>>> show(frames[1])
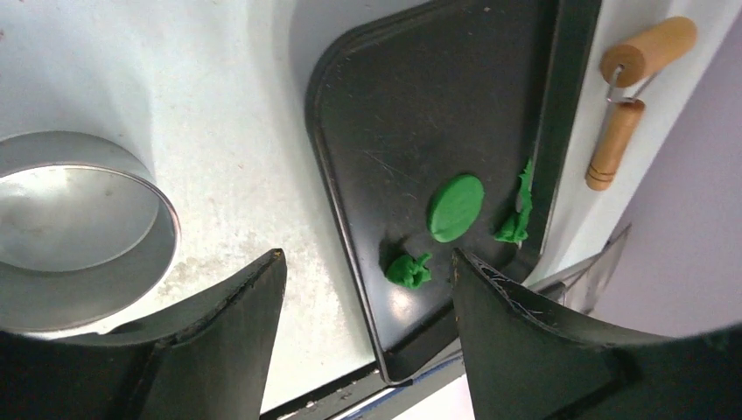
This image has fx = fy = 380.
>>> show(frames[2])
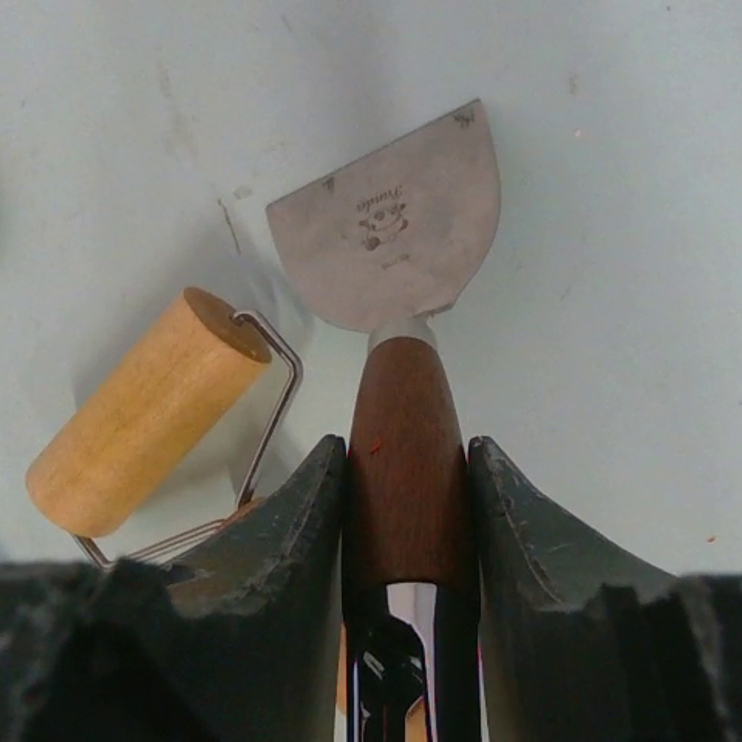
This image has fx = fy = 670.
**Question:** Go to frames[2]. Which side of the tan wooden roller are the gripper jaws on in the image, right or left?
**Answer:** right

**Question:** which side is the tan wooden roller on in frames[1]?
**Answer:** right

